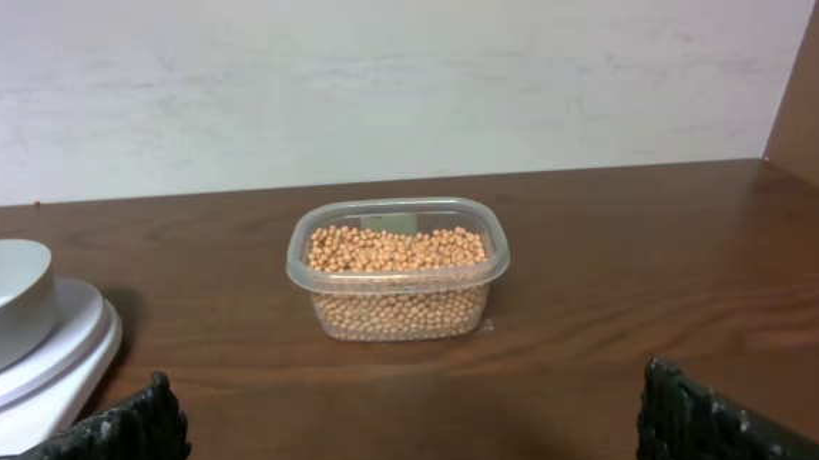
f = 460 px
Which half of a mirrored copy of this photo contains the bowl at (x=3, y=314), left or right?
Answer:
right
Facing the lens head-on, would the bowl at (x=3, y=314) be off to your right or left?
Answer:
right
